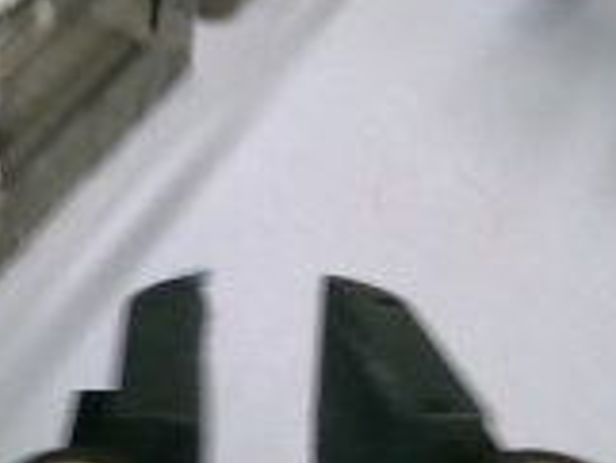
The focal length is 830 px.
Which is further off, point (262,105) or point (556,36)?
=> point (556,36)
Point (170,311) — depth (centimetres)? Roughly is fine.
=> 10
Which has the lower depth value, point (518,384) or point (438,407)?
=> point (438,407)
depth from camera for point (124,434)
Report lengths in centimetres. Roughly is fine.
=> 7
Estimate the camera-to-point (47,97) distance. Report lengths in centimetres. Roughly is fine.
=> 22
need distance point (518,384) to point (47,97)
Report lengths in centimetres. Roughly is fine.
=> 15
